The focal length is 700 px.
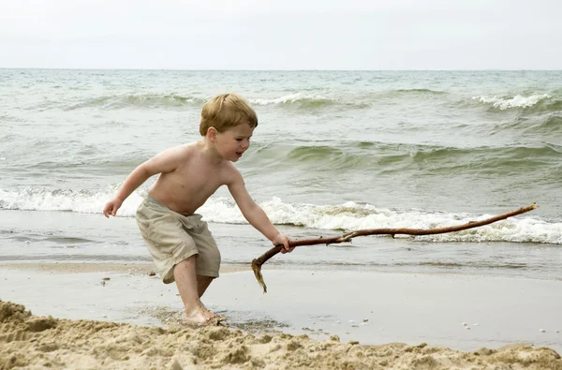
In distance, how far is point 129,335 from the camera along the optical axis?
9.14 feet

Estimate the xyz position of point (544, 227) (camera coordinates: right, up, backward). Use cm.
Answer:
(239, -38, -639)

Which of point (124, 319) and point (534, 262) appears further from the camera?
point (534, 262)

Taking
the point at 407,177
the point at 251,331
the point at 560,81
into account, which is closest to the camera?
the point at 251,331

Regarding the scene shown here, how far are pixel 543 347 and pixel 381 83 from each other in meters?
27.8

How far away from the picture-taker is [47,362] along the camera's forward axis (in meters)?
2.45

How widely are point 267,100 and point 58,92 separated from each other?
348 inches

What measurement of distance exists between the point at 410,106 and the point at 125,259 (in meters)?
13.8

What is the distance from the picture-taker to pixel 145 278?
4469mm

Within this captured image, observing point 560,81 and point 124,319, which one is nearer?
point 124,319

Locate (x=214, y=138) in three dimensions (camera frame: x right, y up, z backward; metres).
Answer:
(-0.34, 0.24, -3.59)

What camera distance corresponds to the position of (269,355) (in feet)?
8.67

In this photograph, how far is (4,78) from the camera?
40.7 meters

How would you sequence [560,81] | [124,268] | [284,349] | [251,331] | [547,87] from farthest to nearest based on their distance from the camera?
[560,81], [547,87], [124,268], [251,331], [284,349]

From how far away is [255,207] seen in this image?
3.78m

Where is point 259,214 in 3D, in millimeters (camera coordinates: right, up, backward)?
(-112, -159, -3750)

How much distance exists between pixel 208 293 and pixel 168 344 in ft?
4.81

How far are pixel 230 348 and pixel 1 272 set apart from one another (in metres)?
2.48

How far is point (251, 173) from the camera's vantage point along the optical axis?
32.7 feet

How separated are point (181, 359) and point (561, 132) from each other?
11.8m

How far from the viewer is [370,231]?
3166 millimetres

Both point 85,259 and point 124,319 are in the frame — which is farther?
point 85,259

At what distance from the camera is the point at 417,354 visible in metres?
2.71
